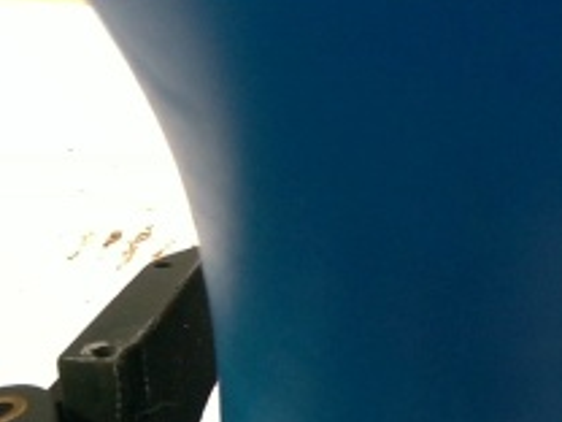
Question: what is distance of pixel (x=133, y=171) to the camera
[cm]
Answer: About 28.4 cm

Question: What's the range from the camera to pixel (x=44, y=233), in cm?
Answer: About 25.0 cm

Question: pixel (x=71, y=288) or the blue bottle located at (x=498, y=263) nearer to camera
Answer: The blue bottle located at (x=498, y=263)

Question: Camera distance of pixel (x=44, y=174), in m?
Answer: About 0.291 m

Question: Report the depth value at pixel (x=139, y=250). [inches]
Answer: About 9.2 in

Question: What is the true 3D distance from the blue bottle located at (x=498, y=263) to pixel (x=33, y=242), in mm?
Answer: About 233 mm

